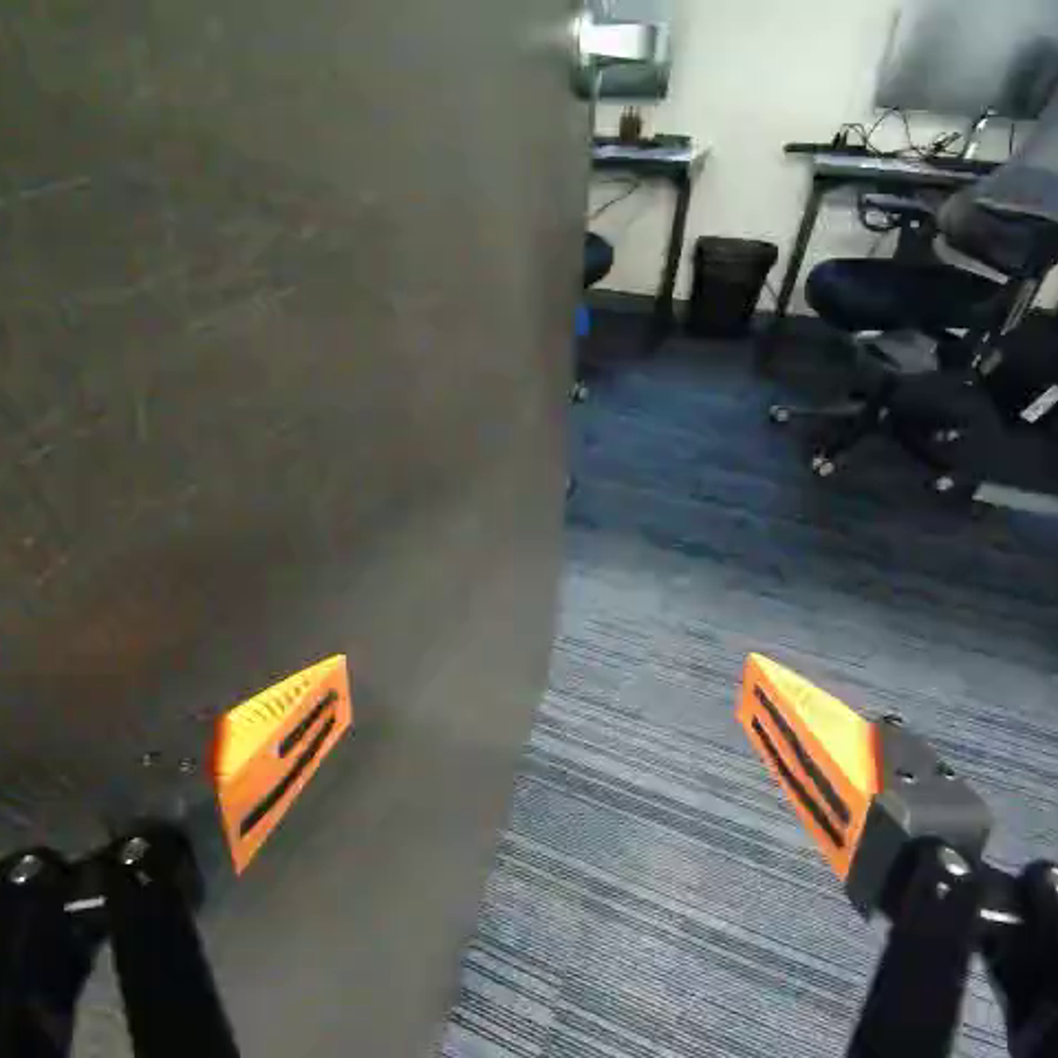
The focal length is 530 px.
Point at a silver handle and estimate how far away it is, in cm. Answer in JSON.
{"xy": [618, 40], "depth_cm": 43.3}
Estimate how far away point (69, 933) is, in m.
0.098
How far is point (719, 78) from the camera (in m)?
2.184
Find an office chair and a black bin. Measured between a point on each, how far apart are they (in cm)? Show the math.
Office chair: pixel (997, 221), depth ≈ 129.7 cm
Black bin: pixel (732, 287), depth ≈ 245.0 cm
Gap in the image plane ≈ 46.3 cm
Depth gap = 245.0 − 129.7 = 115.3 cm
Total distance = √(gap in the image plane² + depth gap²) = √(46.3² + 115.3²) = 124.2 cm
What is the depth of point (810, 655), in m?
1.177
